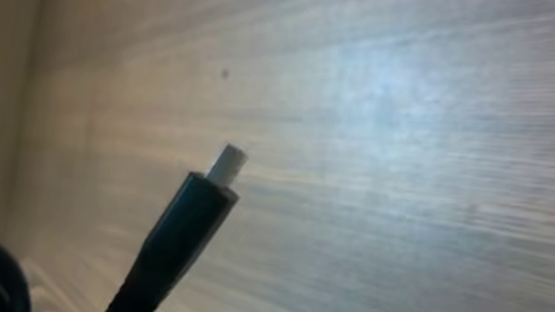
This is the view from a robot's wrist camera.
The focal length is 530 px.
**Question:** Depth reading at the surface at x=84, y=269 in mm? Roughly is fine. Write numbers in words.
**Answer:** Five hundred eighty-four millimetres.

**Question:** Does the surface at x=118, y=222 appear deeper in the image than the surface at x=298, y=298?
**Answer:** Yes.

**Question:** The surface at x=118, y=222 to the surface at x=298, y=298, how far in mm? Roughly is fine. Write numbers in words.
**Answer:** Two hundred fifty-nine millimetres.

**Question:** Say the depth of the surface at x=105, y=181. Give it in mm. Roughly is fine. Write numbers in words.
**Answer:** Five hundred seventy-five millimetres.

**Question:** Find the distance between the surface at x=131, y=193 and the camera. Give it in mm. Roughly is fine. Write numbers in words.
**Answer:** Five hundred thirty-two millimetres.

